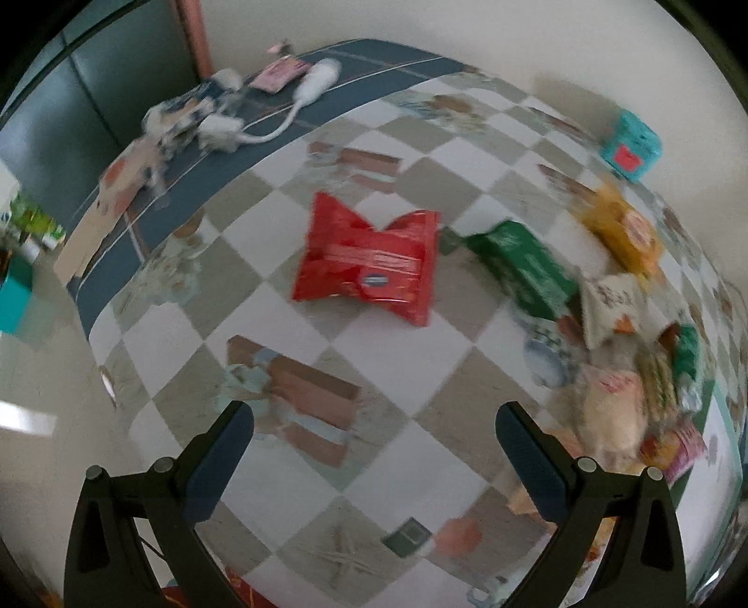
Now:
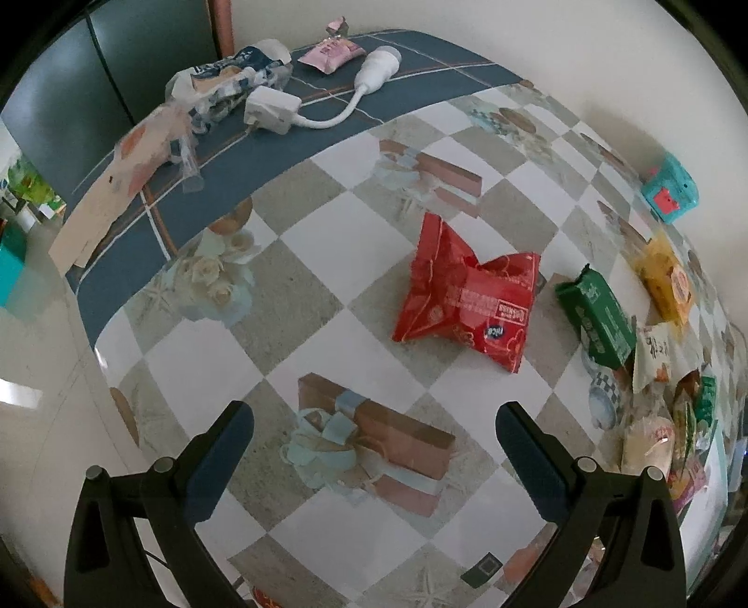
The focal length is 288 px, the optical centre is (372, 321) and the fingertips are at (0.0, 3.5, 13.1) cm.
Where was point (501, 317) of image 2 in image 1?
[380, 266]
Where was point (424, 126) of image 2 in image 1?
[352, 124]
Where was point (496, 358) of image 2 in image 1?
[396, 311]
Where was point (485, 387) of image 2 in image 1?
[390, 340]
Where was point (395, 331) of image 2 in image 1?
[295, 293]
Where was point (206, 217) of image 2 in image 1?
[171, 226]
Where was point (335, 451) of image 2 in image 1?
[253, 400]
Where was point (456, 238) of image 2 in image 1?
[341, 207]
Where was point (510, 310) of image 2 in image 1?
[391, 259]
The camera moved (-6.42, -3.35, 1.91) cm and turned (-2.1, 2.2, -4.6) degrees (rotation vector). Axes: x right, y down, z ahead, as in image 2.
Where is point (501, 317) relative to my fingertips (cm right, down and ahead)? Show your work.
In image 1: (380, 266)
Lens distortion: too large to triangulate
Depth ≈ 13.6 cm
Right of the camera ≈ 6.6 cm
Down from the camera ≈ -0.2 cm
From the fingertips = (right, down, depth) - fingertips = (6.6, -0.2, 13.6) - (0.0, 3.5, 13.1) = (6.6, -3.7, 0.5) cm
Between the fingers? no
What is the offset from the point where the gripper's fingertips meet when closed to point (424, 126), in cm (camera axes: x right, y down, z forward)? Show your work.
In image 1: (352, 124)
Lens distortion: too large to triangulate
Depth ≈ 23.0 cm
Right of the camera ≈ 5.0 cm
Down from the camera ≈ -19.0 cm
From the fingertips = (right, down, depth) - fingertips = (5.0, -19.0, 23.0) - (0.0, 3.5, 13.1) = (5.0, -22.5, 9.9) cm
Between the fingers? no
